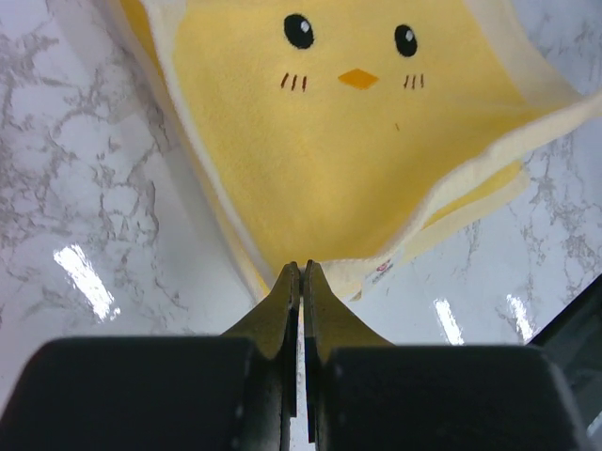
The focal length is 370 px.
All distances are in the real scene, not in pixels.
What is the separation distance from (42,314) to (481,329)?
29.5 cm

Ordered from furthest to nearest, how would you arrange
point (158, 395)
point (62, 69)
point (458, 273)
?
point (458, 273)
point (62, 69)
point (158, 395)

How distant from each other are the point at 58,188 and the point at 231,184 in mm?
82

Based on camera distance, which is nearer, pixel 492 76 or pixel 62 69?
pixel 62 69

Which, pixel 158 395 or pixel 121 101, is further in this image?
pixel 121 101

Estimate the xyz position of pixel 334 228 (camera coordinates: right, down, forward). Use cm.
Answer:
(1.6, 0.1, 21.2)

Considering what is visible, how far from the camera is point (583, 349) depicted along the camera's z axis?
345 mm

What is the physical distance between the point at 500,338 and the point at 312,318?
0.909 ft

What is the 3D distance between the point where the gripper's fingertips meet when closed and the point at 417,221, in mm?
70

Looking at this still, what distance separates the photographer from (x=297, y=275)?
129 millimetres

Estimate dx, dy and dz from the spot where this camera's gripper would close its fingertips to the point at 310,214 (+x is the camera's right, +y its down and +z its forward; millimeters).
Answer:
(4, -25, 59)

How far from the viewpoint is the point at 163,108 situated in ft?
0.63

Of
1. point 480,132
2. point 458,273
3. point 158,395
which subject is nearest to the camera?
point 158,395

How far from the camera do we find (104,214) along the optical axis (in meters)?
0.18

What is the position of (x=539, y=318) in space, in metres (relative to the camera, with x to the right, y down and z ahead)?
(0.206, 0.081, 0.322)

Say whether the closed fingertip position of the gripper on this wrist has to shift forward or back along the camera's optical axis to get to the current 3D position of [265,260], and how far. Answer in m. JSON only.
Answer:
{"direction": "forward", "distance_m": 0.046}

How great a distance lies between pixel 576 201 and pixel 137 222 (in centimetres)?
36.1

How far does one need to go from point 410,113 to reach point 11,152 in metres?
0.22

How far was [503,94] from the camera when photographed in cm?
25.9

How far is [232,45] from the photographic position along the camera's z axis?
194mm

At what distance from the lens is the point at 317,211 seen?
21.0cm

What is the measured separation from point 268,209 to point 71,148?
0.10 meters

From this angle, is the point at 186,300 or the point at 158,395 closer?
the point at 158,395

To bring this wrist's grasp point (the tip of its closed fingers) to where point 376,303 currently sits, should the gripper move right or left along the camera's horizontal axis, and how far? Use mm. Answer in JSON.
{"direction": "right", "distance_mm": 50}

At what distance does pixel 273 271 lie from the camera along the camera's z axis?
195 millimetres

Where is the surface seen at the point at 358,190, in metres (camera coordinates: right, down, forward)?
(0.031, -0.022, 0.221)

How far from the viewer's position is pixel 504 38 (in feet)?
0.86
